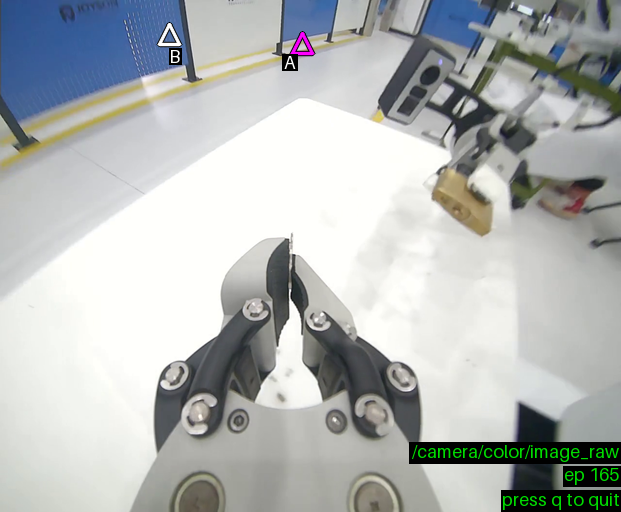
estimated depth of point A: 311 centimetres
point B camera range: 167 centimetres
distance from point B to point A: 220 centimetres
